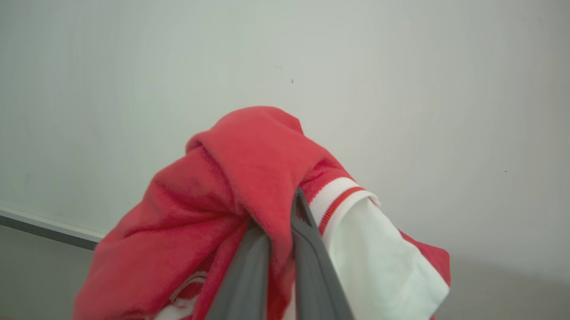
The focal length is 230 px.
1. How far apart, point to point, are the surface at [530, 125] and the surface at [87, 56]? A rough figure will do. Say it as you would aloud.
nine hundred thirty-eight millimetres
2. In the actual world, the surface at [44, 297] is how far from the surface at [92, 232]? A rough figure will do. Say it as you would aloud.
one hundred seventy-four millimetres
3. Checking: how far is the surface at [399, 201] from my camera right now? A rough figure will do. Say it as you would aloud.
five hundred twenty-one millimetres
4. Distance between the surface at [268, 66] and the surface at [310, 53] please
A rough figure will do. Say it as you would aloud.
eighty-four millimetres
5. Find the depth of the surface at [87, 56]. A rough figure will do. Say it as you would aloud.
four hundred forty-nine millimetres
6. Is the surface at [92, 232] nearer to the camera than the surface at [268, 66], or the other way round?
the surface at [268, 66]
